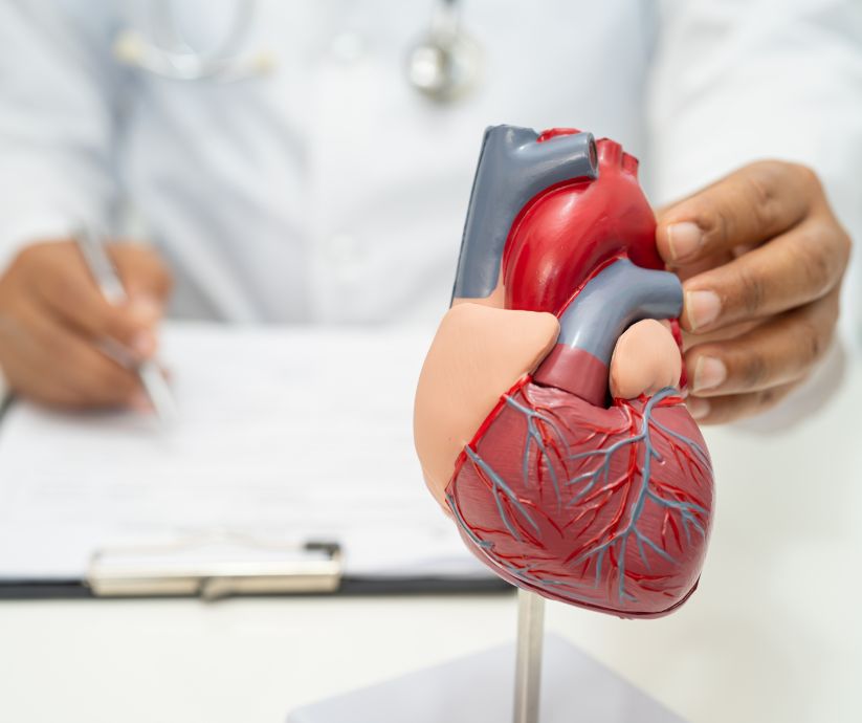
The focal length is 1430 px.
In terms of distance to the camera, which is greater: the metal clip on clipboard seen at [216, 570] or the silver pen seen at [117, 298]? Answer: silver pen
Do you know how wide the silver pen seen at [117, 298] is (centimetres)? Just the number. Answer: 0.9
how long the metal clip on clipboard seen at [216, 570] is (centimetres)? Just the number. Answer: 10.0
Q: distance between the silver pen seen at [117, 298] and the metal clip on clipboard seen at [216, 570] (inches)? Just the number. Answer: 9.2
